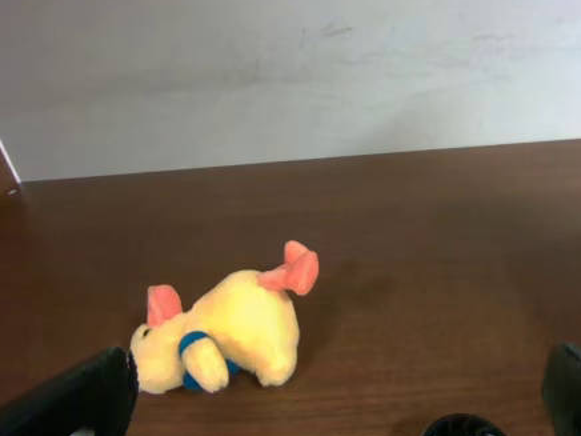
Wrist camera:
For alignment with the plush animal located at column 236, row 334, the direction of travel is left.
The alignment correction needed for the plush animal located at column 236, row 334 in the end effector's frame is 0.070m left and 0.126m down.
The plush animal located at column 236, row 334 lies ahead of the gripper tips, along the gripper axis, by 0.152m.
